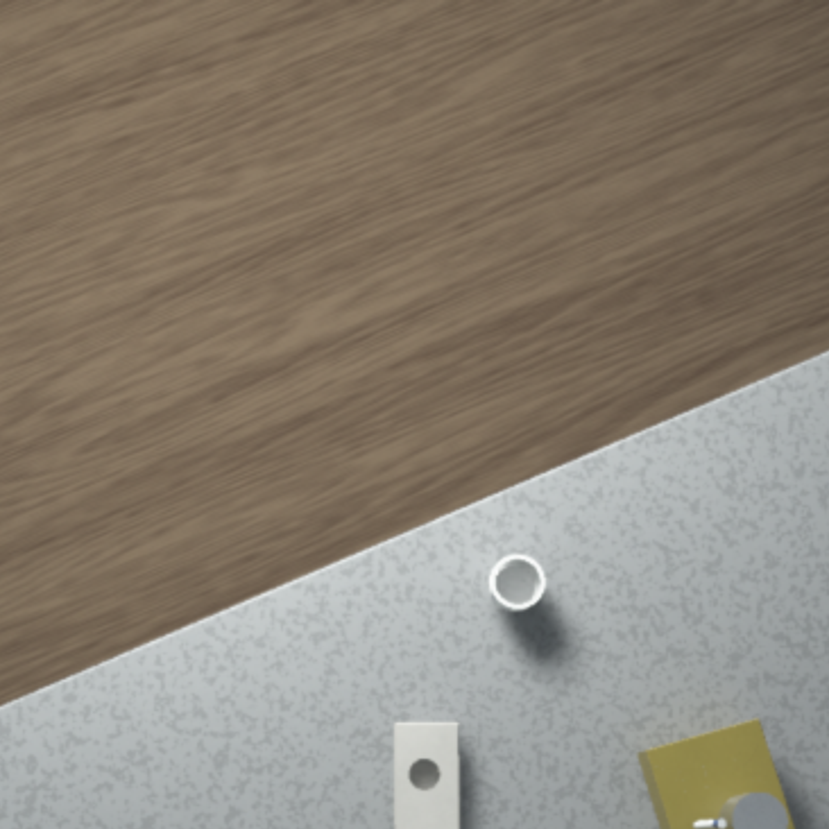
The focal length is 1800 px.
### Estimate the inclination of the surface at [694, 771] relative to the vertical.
90 deg.

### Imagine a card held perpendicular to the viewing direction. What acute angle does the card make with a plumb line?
75 deg.

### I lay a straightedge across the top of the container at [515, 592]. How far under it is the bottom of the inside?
1 in.

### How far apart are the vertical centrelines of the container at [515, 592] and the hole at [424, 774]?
5 in.

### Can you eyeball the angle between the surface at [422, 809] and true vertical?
90 deg.

